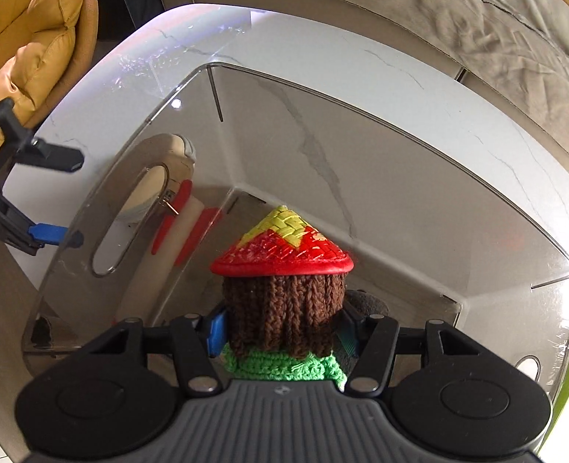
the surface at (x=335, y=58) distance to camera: 13.8 inches
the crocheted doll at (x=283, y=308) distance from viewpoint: 4.0 inches
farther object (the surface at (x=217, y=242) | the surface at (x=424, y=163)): the surface at (x=217, y=242)
